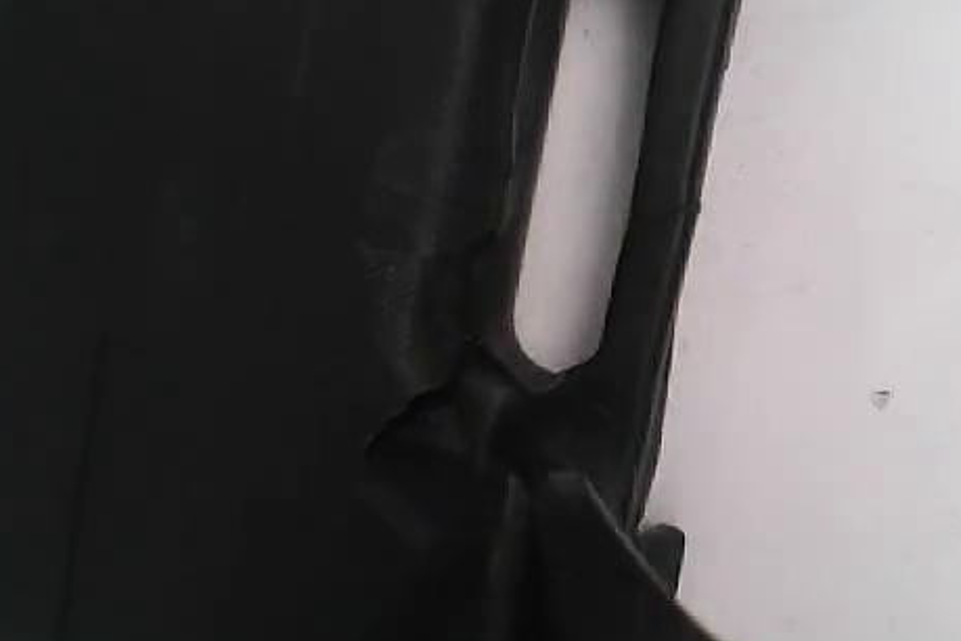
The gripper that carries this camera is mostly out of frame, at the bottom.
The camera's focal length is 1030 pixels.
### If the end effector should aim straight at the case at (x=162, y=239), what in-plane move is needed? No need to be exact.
Go 7cm left and 1cm up.

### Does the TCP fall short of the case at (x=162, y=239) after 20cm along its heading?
No.

